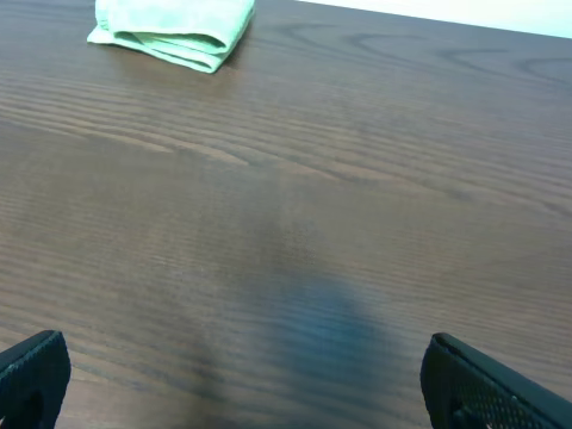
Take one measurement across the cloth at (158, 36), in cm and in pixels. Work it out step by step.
Real size ≈ 16.9 cm
Endpoints: (88, 36), (240, 36)
Apparent size = 240 - 88 = 152 px
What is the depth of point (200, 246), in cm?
25.9
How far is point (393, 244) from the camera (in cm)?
27.0
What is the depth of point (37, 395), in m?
0.082
